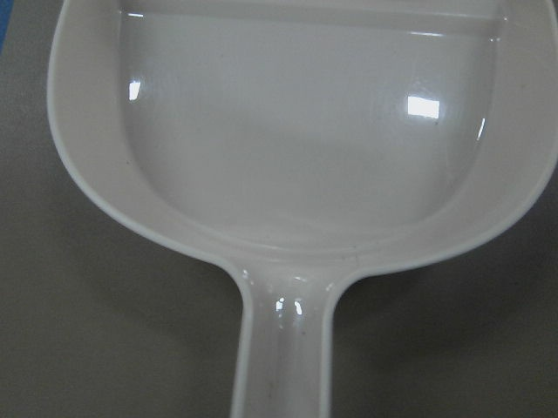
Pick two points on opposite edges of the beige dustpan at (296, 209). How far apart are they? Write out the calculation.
Actual size ~ 17.2 cm
Endpoints: (101, 209), (528, 209)
Size in pixels = 528 - 101 = 427 px
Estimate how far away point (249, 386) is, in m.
0.174
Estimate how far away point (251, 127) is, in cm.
21.2
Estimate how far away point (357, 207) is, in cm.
20.5
